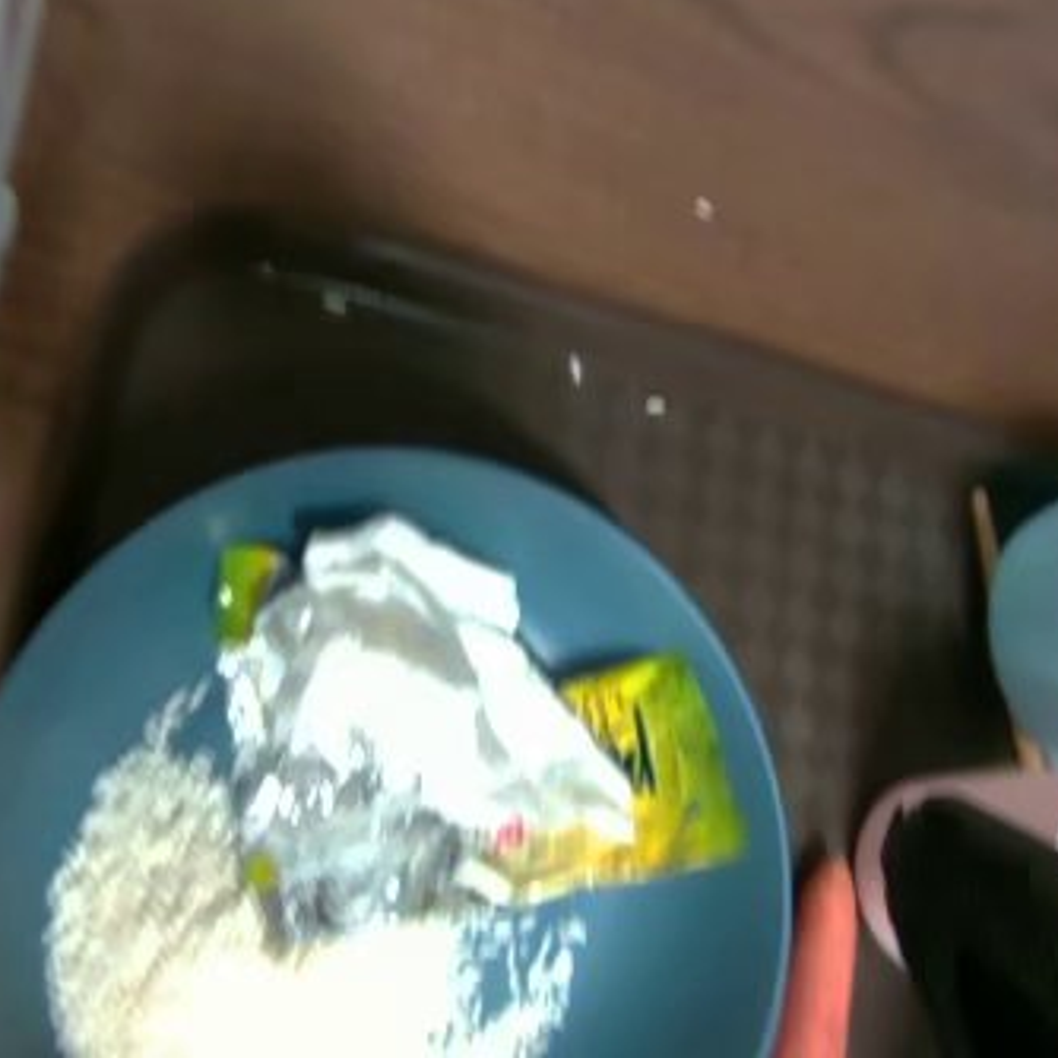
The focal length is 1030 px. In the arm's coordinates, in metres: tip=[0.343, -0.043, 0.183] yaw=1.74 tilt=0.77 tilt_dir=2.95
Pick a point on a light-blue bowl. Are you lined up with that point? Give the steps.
Light-blue bowl: at (682, 961)
Going straight down, the gripper lands at: (165, 792)
Error right in the picture: about 0.134 m
Error up in the picture: about -0.043 m
Picture right, in the arm's axes = (cos(yaw), sin(yaw)) = (cos(1.74), sin(1.74)) = (-0.168, 0.986)
Picture up, in the arm's axes = (-sin(yaw), cos(yaw)) = (-0.986, -0.168)
Move = error right * picture right + error up * picture up = 0.134 * (-0.168, 0.986) + (-0.043) * (-0.986, -0.168) = (0.020, 0.139) m
Goal = tip + move = (0.343, -0.043) + (0.020, 0.139) = (0.363, 0.096) m
Length of the move = sqrt(0.020^2 + 0.139^2) = 0.140 m
Lined up (within 0.02 m)? 0.140 >= 0.02, so no
